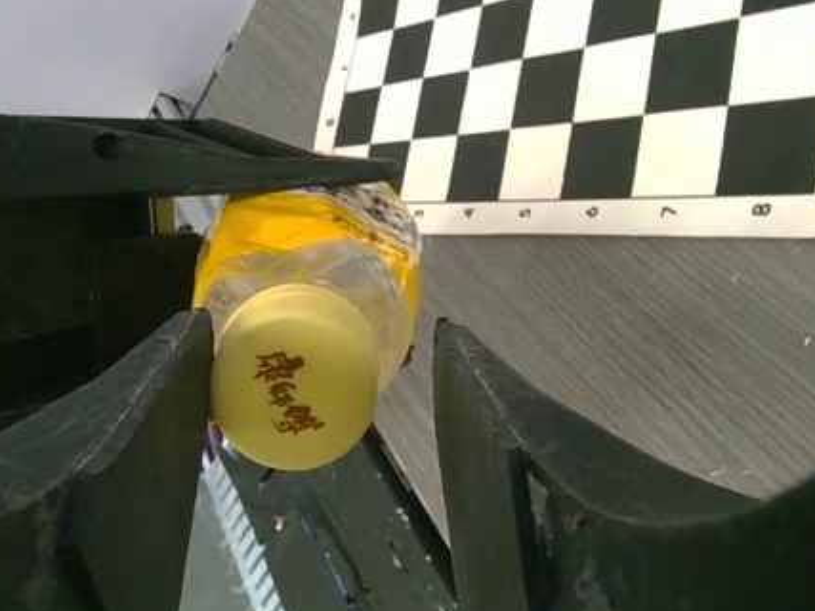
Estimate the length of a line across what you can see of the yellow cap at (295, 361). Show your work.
Actual span ≈ 3.2 cm
Edge pixels: (295, 285), (295, 468)
Span in pixels = 468 - 285 = 183 px
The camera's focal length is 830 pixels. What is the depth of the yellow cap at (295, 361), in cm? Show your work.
Depth = focal length * actual span / span in pixels = 830 * 3.2 / 183 = 14.5 cm
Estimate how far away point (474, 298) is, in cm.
40.4
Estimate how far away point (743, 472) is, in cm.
28.4
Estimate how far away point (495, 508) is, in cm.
8.7
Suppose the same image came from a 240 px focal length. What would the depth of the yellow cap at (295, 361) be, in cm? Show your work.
Depth = focal length * actual span / span in pixels = 240 * 3.2 / 183 = 4.2 cm
